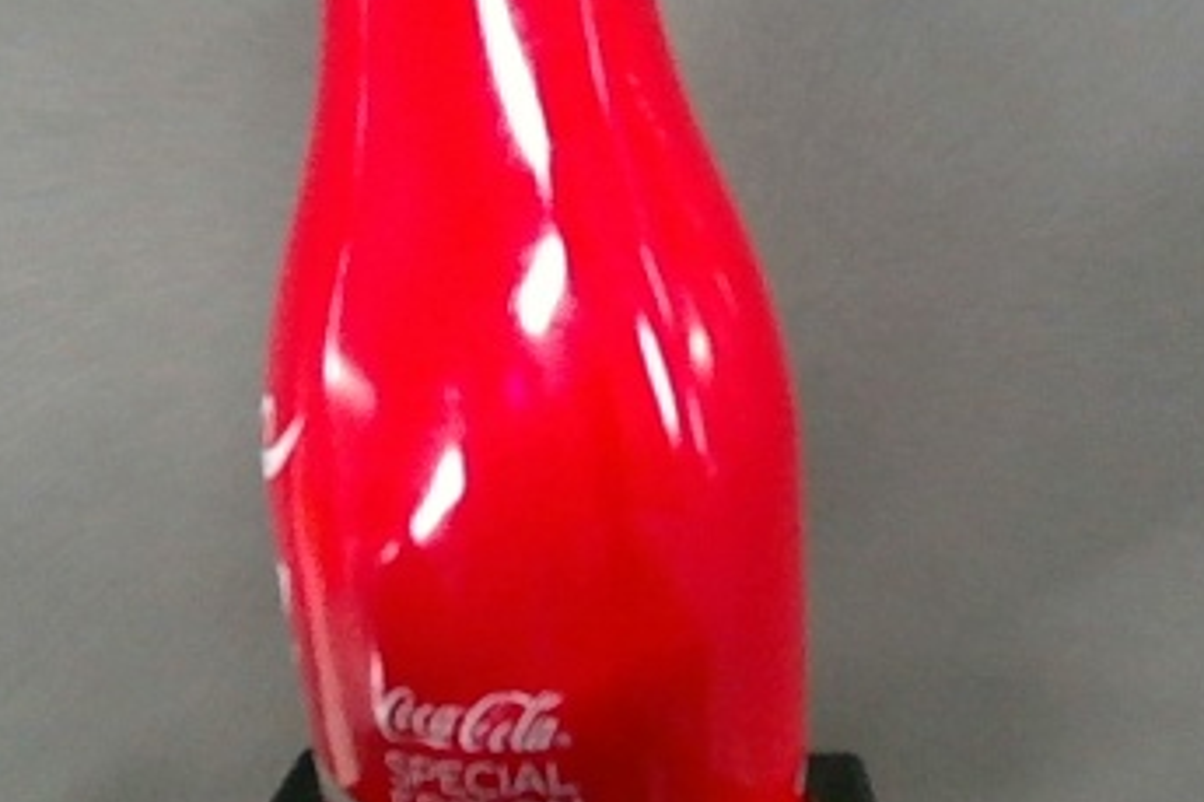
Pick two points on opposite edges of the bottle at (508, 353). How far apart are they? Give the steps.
Physical size ~ 4.4 cm
Edges: (270, 363), (777, 342)
Size in pixels = sqrt((777 - 270)**2 + (363 - 342)**2) = 507 px
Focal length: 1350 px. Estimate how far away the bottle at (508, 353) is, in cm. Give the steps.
Depth = focal length * physical size / size in pixels = 1350 * 4.4 / 507 = 11.7 cm
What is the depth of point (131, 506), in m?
0.206
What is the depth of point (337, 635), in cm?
11.6
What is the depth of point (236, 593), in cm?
21.1
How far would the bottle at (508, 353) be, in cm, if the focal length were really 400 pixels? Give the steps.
Depth = focal length * physical size / size in pixels = 400 * 4.4 / 507 = 3.5 cm
